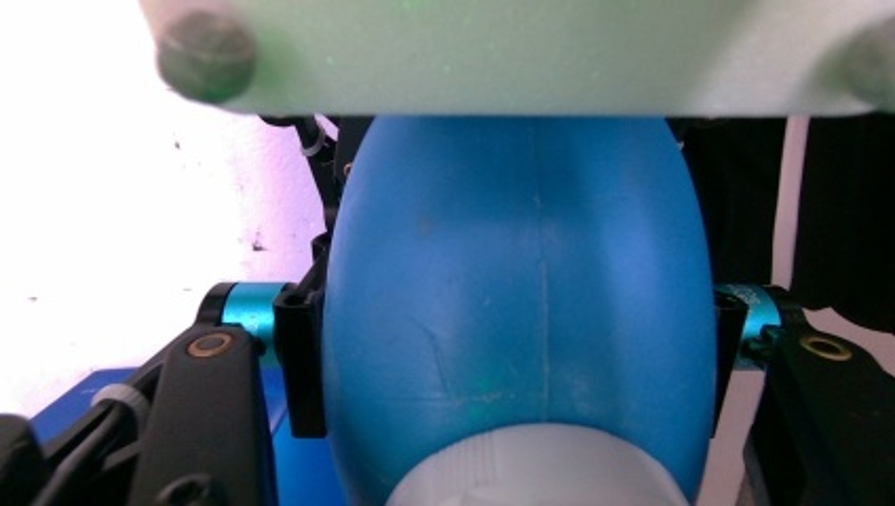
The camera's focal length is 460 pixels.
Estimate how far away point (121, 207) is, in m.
0.279
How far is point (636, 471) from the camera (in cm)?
5.6
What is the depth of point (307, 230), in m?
0.288
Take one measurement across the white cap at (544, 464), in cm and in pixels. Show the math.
Real size ≈ 3.1 cm
Edges: (419, 464), (659, 464)
Size in the image = 659 − 419 = 240 px
